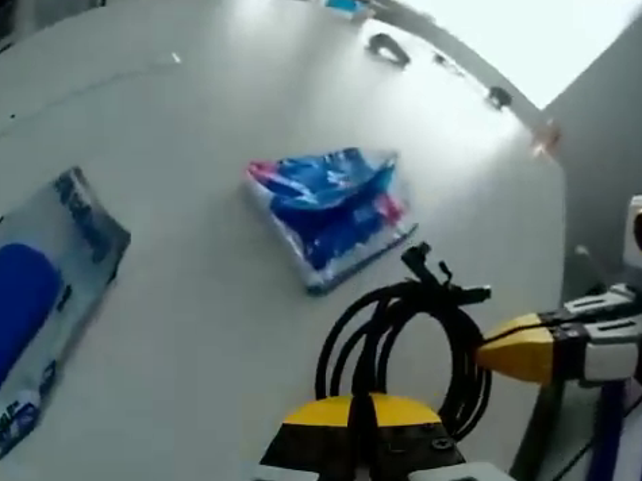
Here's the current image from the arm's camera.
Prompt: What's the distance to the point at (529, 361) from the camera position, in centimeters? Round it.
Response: about 11 centimeters

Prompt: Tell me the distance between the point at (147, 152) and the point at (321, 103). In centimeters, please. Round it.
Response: about 22 centimeters

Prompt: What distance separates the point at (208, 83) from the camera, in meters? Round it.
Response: about 0.28 meters

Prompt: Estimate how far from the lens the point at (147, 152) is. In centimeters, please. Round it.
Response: about 20 centimeters

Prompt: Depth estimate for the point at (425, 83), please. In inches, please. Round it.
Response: about 25 inches

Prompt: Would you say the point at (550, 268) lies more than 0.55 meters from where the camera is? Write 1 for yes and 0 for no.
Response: 0

